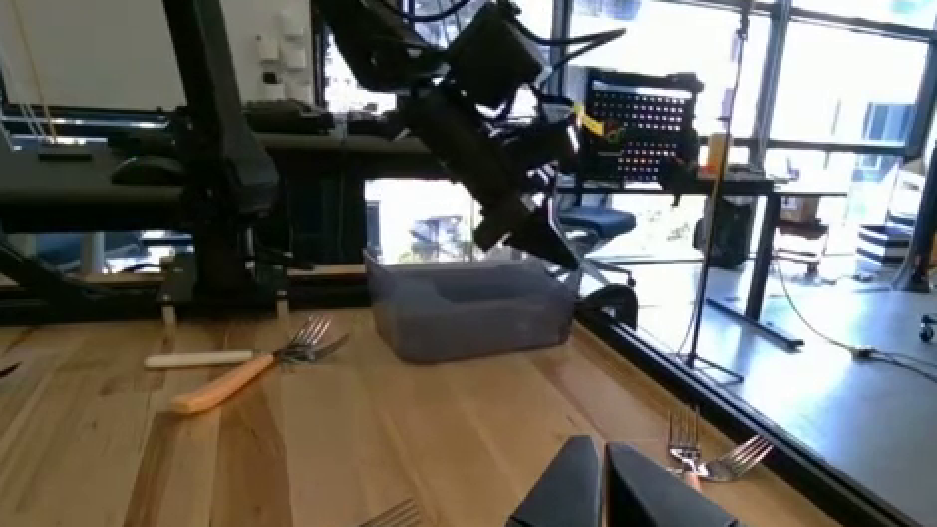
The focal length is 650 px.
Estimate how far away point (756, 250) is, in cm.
342.6
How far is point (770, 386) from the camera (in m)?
2.785
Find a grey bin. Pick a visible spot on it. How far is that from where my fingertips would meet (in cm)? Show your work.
Where the fingertips would meet: pixel (616, 465), depth ≈ 10.9 cm
Grey bin: pixel (473, 310), depth ≈ 61.0 cm
Forward = object depth - fingertip depth = 61.0 - 10.9 = 50.1 cm
Right of the fingertips ≈ -8.6 cm
Down from the fingertips ≈ -6.1 cm
Straight-line distance = √(forward² + right² + down²) = √(50.1² + (-8.6)² + (-6.1)²) = 51.2 cm
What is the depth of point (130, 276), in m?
0.723
